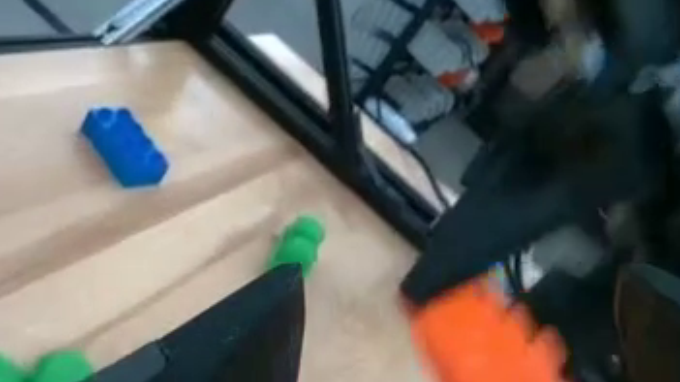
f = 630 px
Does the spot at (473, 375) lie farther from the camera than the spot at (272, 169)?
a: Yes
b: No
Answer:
b: No
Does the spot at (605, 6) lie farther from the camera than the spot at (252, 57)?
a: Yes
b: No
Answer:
b: No
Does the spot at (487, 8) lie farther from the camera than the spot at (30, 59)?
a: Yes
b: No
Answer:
a: Yes
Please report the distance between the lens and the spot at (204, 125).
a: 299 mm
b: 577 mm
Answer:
b: 577 mm
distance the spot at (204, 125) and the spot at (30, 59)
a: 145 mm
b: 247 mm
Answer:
a: 145 mm
